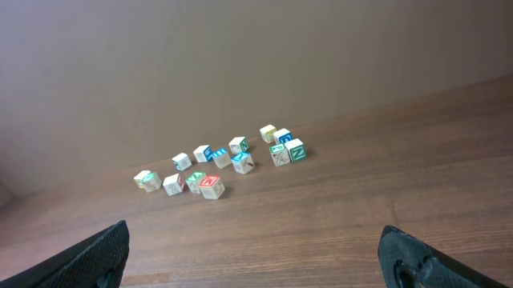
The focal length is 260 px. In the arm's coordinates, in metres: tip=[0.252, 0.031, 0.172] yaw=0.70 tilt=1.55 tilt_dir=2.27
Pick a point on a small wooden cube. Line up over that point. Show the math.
Small wooden cube: at (211, 185)
Where the gripper would land: below the picture
Gap right in the picture ≈ -0.132 m
Gap up in the picture ≈ 0.307 m
Picture right, in the arm's axes = (cos(yaw), sin(yaw)) = (cos(0.70), sin(0.70)) = (0.765, 0.644)
Picture up, in the arm's axes = (-sin(yaw), cos(yaw)) = (-0.644, 0.765)
Move = gap right · picture right + gap up · picture up = -0.132 · (0.765, 0.644) + 0.307 · (-0.644, 0.765) = (-0.299, 0.150) m
Target = tip + move = (0.252, 0.031) + (-0.299, 0.150) = (-0.047, 0.181) m
Length of the move = √((-0.299)² + 0.150²) = 0.335 m
Lined up to begin with (within 0.02 m)? 0.335 ≥ 0.02, so no
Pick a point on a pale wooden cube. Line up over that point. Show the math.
Pale wooden cube: at (243, 162)
Where the gripper would land: below the picture
Gap right in the picture ≈ -0.077 m
Gap up in the picture ≈ 0.365 m
Picture right, in the arm's axes = (cos(yaw), sin(yaw)) = (cos(0.70), sin(0.70)) = (0.765, 0.644)
Picture up, in the arm's axes = (-sin(yaw), cos(yaw)) = (-0.644, 0.765)
Move = gap right · picture right + gap up · picture up = -0.077 · (0.765, 0.644) + 0.365 · (-0.644, 0.765) = (-0.294, 0.230) m
Target = tip + move = (0.252, 0.031) + (-0.294, 0.230) = (-0.042, 0.261) m
Length of the move = √((-0.294)² + 0.230²) = 0.373 m
Lined up to begin with (within 0.02 m)? 0.373 ≥ 0.02, so no
